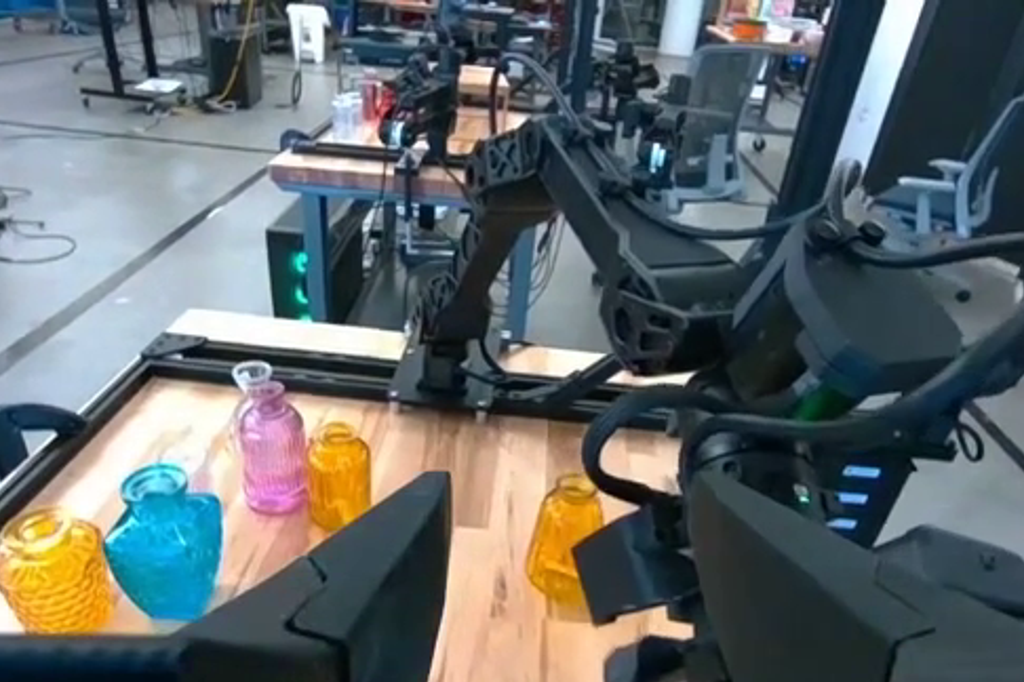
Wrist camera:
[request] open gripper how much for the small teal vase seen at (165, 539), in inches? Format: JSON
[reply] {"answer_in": 3.2}
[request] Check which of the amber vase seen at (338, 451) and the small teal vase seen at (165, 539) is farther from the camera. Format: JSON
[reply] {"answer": "amber vase"}
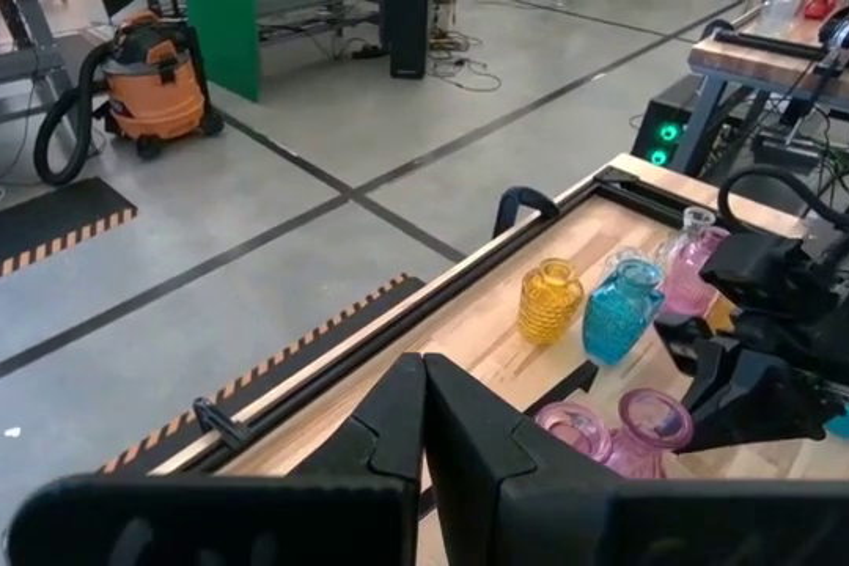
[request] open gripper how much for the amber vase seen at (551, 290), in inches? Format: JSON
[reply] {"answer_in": 2.7}
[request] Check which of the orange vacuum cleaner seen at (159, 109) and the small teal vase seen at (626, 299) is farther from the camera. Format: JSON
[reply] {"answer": "orange vacuum cleaner"}
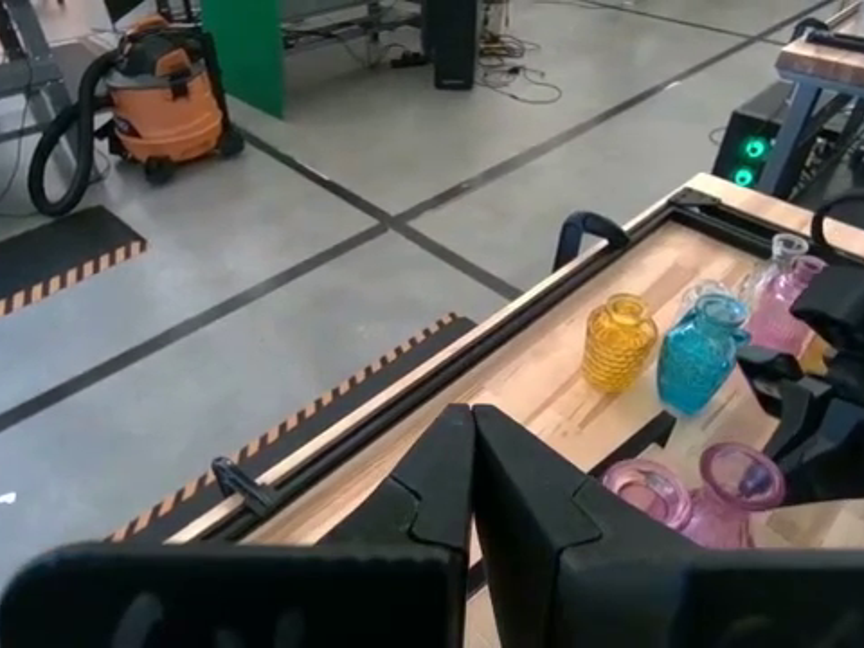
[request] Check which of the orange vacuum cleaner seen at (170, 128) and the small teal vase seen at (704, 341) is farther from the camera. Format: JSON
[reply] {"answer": "orange vacuum cleaner"}
